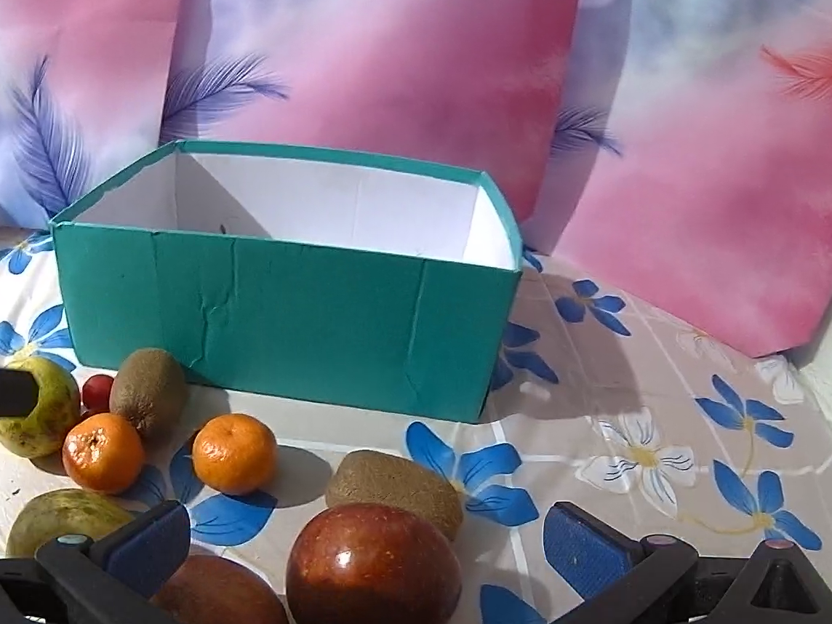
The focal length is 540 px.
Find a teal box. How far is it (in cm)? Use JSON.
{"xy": [307, 273], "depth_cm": 28.4}
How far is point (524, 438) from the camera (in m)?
0.336
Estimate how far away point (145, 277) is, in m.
0.295
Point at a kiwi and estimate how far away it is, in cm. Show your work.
Position in the image: (367, 474)
Opposite edges: (334, 473), (462, 509)
Span in the image = √((462 − 334)² + (509 − 473)²) = 133 px
Actual span ≈ 6.4 cm
Distance = focal length × actual span ÷ span in the image = 540 × 6.4 ÷ 133 = 26.0 cm
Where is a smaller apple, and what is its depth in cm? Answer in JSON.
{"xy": [97, 388], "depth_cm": 30.5}
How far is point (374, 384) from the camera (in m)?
0.327
